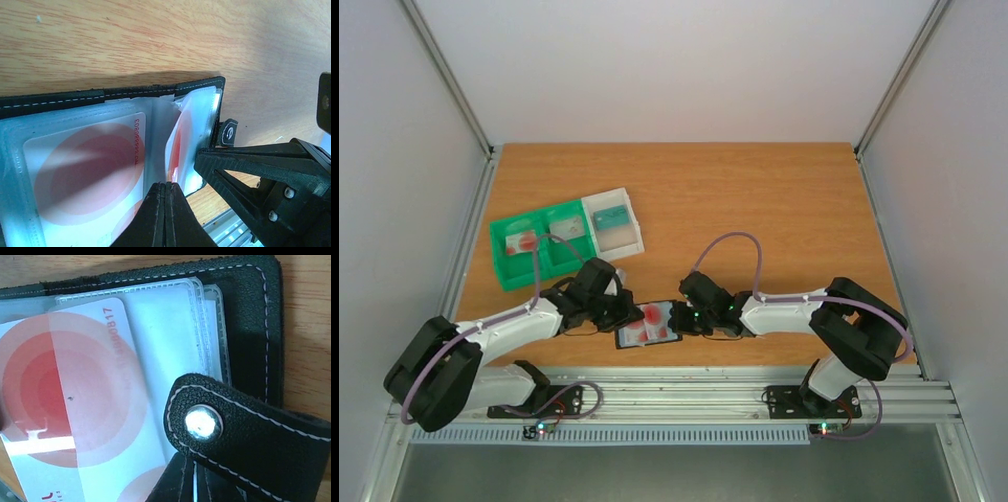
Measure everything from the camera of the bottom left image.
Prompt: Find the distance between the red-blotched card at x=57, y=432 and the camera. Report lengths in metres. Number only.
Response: 0.108

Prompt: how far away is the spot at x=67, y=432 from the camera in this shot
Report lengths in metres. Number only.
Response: 0.107

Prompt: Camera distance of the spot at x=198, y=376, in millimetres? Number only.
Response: 74

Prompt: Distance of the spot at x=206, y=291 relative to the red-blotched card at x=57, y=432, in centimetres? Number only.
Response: 7.0

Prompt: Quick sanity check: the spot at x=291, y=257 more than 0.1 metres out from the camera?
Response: no

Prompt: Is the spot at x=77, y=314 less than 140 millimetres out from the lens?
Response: yes

